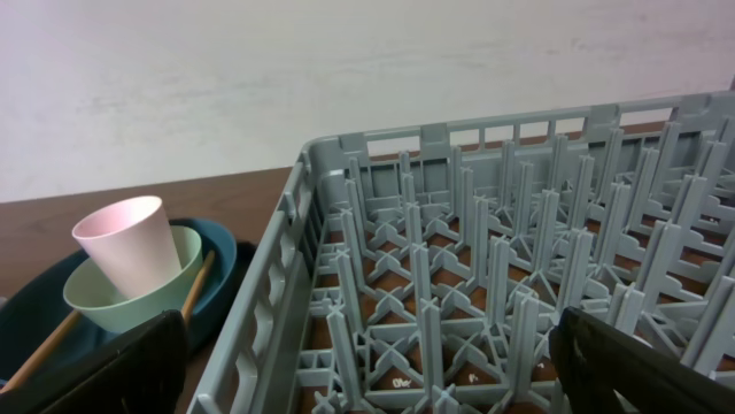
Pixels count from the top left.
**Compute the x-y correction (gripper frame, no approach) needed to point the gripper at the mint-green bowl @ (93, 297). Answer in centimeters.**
24.7 cm to the left; 14.4 cm down

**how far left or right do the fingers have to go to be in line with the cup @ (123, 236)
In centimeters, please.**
20.5 cm to the left

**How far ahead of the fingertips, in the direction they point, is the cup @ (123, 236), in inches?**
7.9 in

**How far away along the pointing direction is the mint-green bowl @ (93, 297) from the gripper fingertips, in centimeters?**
19.7 cm

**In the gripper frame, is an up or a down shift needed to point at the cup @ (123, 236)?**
down

